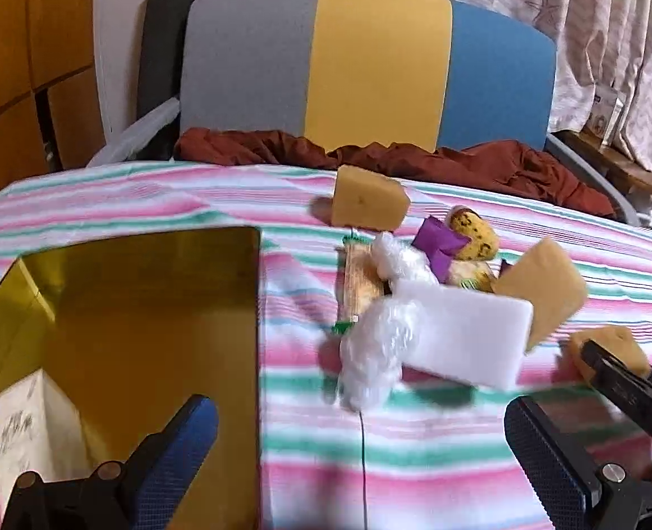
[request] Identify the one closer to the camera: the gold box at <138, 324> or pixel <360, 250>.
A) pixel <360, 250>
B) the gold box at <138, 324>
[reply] B)
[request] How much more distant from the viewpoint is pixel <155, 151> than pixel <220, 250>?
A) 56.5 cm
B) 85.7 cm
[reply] A)
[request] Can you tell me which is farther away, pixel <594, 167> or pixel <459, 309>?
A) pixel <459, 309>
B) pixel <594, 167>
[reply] B)
